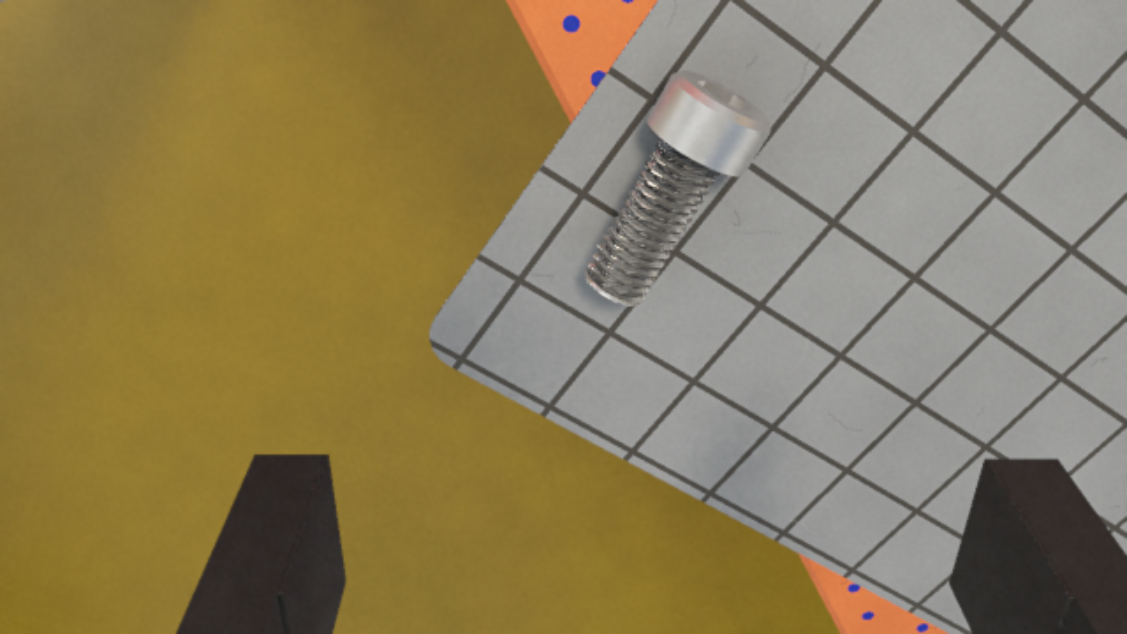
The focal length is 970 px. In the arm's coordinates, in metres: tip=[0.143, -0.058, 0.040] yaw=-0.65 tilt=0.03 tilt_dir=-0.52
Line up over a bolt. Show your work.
Bolt: at (675, 180)
Where the gripper would land: (598, 198)
Offset right in the picture ≈ 0.015 m
Offset up in the picture ≈ 0.011 m
Picture right, in the arm's axes = (cos(yaw), sin(yaw)) = (cos(-0.65), sin(-0.65)) = (0.796, -0.605)
Picture up, in the arm's axes = (-sin(yaw), cos(yaw)) = (0.605, 0.796)
Move = offset right × picture right + offset up × picture up = 0.015 × (0.796, -0.605) + 0.011 × (0.605, 0.796) = (0.019, 0.000) m
New position = tip + move = (0.143, -0.058) + (0.019, 0.000) = (0.162, -0.058) m
Length of the move = √(0.019² + 0.000²) = 0.019 m
Lined up before moving (within 0.02 m)? 0.019 < 0.02, so yes
